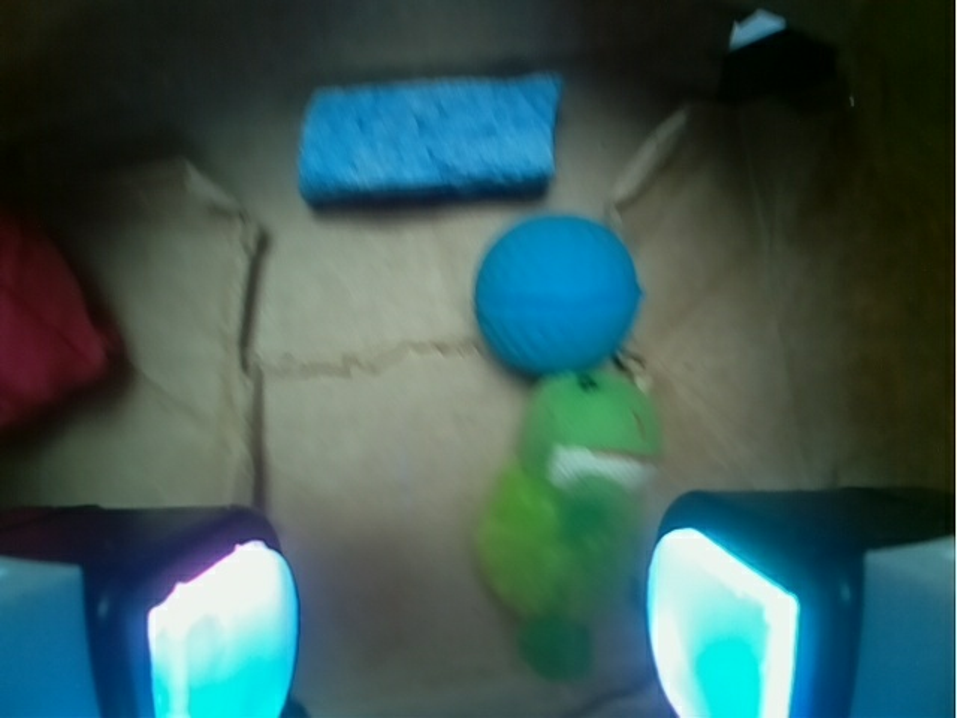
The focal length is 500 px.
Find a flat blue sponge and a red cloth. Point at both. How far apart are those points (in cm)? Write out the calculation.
Flat blue sponge: pixel (428, 135), depth ≈ 12.1 cm
Red cloth: pixel (45, 322), depth ≈ 9.9 cm
Gap in the image plane ≈ 9.4 cm
Depth gap = 12.1 − 9.9 = 2.2 cm
Straight-line distance = √(gap in the image plane² + depth gap²) = √(9.4² + 2.2²) = 9.7 cm
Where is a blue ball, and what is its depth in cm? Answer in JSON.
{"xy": [559, 295], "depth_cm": 10.5}
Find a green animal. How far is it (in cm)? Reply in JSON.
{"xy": [574, 510], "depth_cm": 10.4}
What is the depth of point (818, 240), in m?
0.133
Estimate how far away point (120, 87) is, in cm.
12.0
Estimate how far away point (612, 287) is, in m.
0.107
